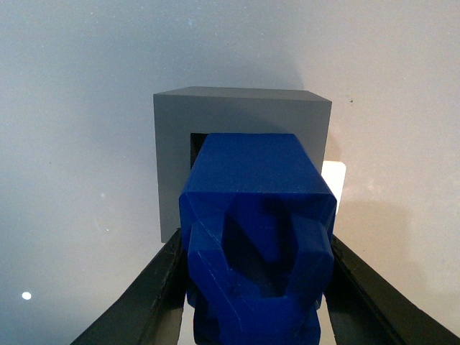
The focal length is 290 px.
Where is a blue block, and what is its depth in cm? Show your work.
Location: (257, 204)
Edge pixels: (182, 239), (330, 239)
Apparent span = 330 - 182 = 148 px
True span ~ 4.2 cm
Distance from the camera = focal length * true span / apparent span = 290 * 4.2 / 148 = 8.2 cm
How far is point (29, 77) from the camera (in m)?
0.227
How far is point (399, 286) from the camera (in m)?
0.255
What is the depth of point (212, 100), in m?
0.141
